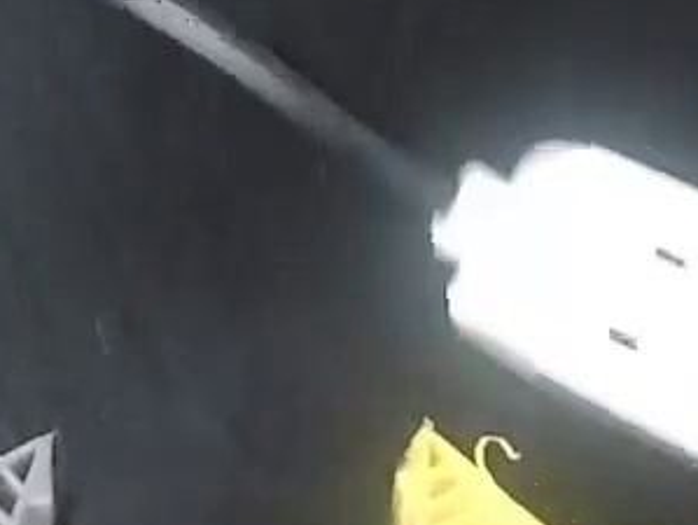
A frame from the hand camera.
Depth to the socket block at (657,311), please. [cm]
15.8 cm

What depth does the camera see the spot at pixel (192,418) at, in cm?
15.9 cm

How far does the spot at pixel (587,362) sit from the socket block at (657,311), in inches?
0.5 in

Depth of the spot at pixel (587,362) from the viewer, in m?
0.160 m

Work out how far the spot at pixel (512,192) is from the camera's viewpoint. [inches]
6.3 in

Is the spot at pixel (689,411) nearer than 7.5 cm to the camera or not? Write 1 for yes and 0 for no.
0

